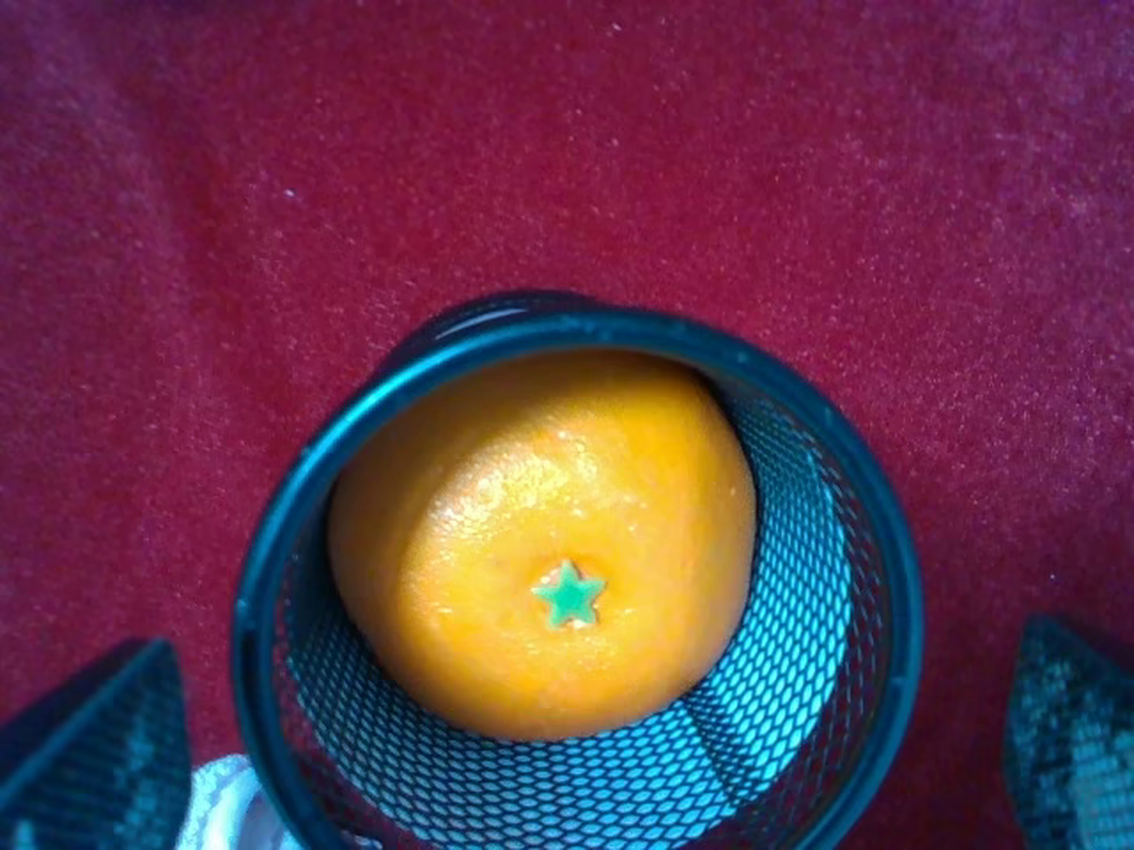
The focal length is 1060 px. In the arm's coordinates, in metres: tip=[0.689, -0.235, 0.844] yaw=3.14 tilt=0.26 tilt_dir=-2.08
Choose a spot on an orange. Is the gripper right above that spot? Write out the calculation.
Orange: pixel (541, 532)
Spot straight below the gripper: (556, 581)
Gap right in the picture ≈ -0.002 m
Gap up in the picture ≈ 0.008 m
Picture right, in the arm's axes = (cos(yaw), sin(yaw)) = (cos(3.14), sin(3.14)) = (-1.000, 0.002)
Picture up, in the arm's axes = (-sin(yaw), cos(yaw)) = (-0.002, -1.000)
Move = gap right * picture right + gap up * picture up = -0.002 * (-1.000, 0.002) + 0.008 * (-0.002, -1.000) = (0.002, -0.008) m
New position = tip + move = (0.689, -0.235) + (0.002, -0.008) = (0.691, -0.243) m
Length of the move = sqrt(0.002^2 + (-0.008)^2) = 0.008 m
Lined up (within 0.02 m)? 0.008 < 0.02, so yes
